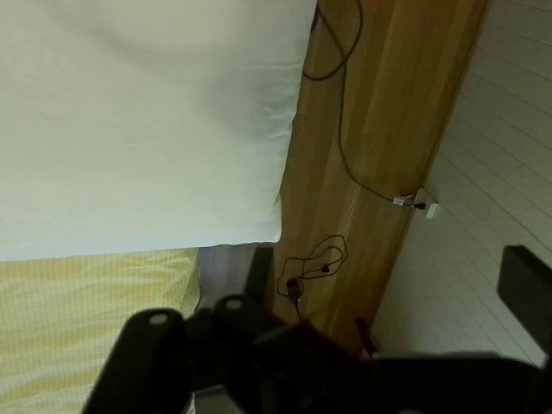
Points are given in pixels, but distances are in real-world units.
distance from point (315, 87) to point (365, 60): 18 centimeters.
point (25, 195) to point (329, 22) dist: 105 centimeters.
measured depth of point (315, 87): 134 centimeters.
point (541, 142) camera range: 112 centimeters.
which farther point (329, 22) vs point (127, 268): Point (329, 22).
